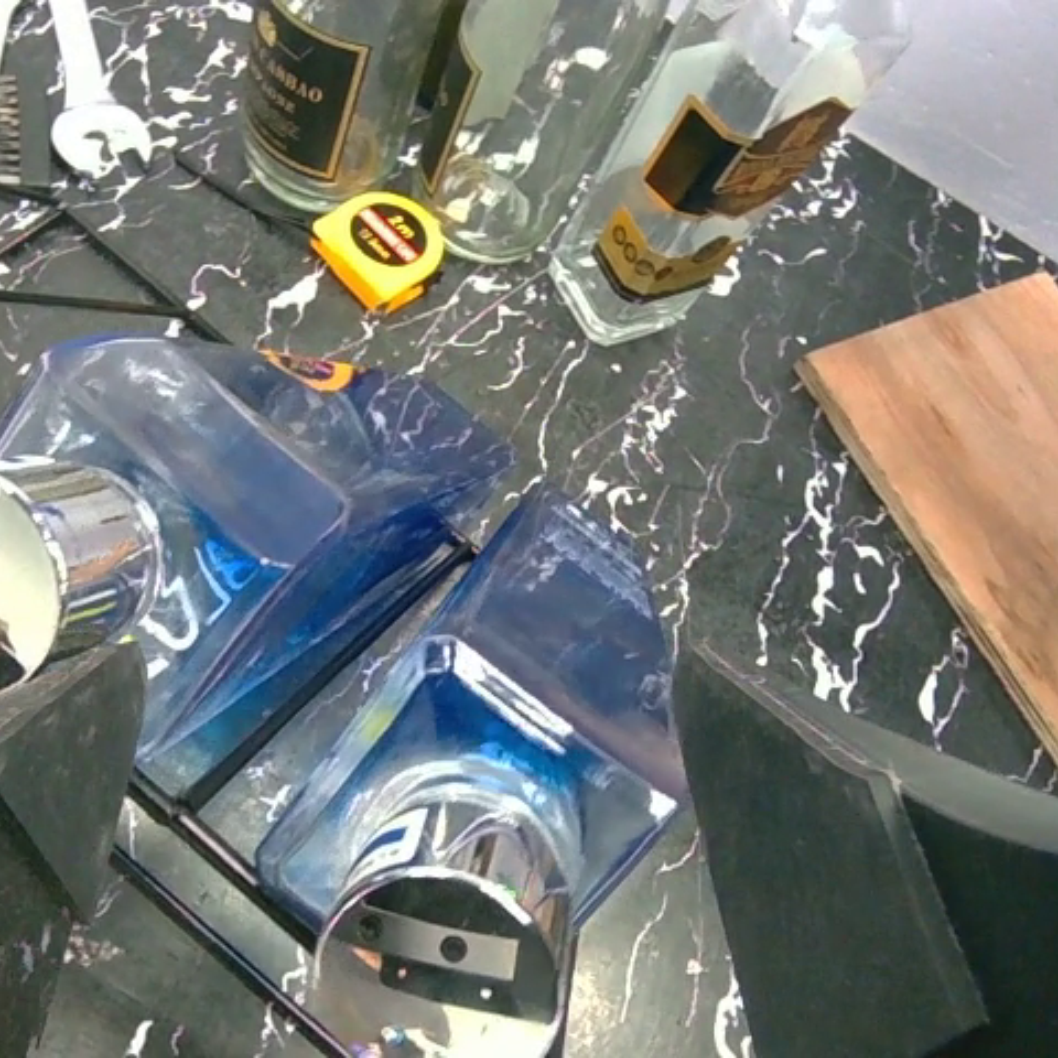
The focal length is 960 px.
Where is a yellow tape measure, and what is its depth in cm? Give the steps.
Location: (375, 236)
Endpoints: (348, 201), (421, 292)
Size in pixels = sqrt((421 - 348)^2 + (292 - 201)^2) = 117 px
True size: about 6.1 cm
Depth = focal length * true size / size in pixels = 960 * 6.1 / 117 = 50.1 cm
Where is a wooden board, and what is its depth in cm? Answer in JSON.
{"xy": [1026, 463], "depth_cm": 53.5}
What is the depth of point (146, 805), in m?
0.361
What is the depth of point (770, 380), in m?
0.530
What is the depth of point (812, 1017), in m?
0.098
